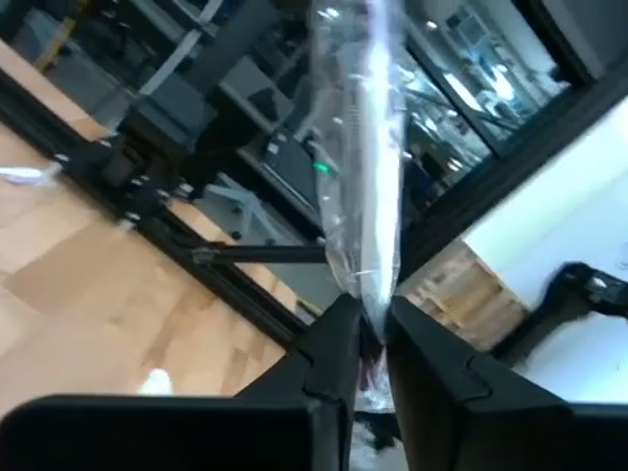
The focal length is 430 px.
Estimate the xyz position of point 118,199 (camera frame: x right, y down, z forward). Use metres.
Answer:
(-0.258, -0.047, 0.567)

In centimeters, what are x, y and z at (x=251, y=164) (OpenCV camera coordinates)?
(-14.4, -16.6, 99.7)

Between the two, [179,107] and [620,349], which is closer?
[179,107]

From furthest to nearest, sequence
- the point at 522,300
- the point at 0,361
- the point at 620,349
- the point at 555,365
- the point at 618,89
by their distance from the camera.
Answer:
the point at 522,300, the point at 555,365, the point at 620,349, the point at 618,89, the point at 0,361

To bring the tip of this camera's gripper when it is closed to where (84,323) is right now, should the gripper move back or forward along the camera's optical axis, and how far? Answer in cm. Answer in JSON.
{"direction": "forward", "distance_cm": 30.9}

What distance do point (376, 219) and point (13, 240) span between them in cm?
44.9

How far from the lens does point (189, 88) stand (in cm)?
53.7

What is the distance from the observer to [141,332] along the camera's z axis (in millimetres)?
464

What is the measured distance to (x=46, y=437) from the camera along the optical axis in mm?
36

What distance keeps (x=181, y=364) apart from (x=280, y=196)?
23.69 inches

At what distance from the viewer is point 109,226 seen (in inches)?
21.62

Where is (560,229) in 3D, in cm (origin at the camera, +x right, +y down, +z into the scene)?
(180.9, -4.4, 302.3)

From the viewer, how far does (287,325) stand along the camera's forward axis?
684mm

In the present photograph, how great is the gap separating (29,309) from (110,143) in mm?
318

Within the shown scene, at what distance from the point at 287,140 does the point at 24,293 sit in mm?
1020

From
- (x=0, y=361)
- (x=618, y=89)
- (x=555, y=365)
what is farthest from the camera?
(x=555, y=365)

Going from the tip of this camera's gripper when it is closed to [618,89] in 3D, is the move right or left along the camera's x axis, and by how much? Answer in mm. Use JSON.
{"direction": "right", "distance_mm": 349}

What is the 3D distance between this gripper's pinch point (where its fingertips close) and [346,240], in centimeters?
2.0

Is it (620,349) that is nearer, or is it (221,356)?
(221,356)

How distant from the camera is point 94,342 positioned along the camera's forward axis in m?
0.412

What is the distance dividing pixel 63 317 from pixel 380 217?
403mm

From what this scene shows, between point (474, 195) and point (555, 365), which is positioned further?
point (555, 365)

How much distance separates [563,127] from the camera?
51.1cm

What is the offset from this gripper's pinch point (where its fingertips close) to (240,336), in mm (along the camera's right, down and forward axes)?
(-118, 122, 488)

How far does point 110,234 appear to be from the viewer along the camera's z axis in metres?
0.541

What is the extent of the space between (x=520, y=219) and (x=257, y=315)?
3.171 metres

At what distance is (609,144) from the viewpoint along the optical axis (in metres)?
2.971
